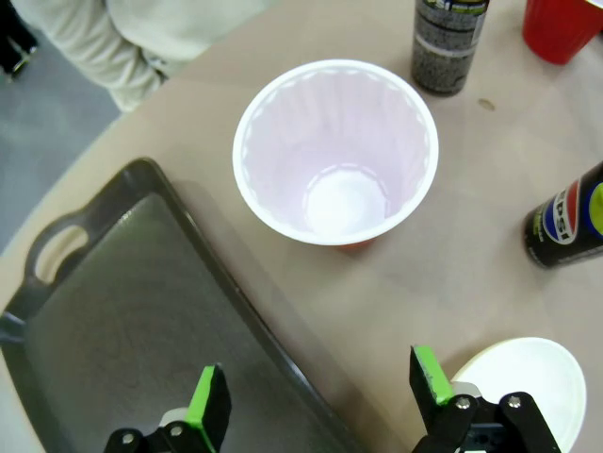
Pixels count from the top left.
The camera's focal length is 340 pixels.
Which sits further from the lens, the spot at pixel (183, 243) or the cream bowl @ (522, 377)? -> The spot at pixel (183, 243), I'd say.
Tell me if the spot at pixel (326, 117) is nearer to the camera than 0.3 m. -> yes
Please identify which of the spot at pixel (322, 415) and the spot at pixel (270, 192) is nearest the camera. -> Looks like the spot at pixel (270, 192).
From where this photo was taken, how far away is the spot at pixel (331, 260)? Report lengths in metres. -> It's 0.246 m away.
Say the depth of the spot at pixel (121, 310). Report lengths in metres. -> That's 0.265 m.
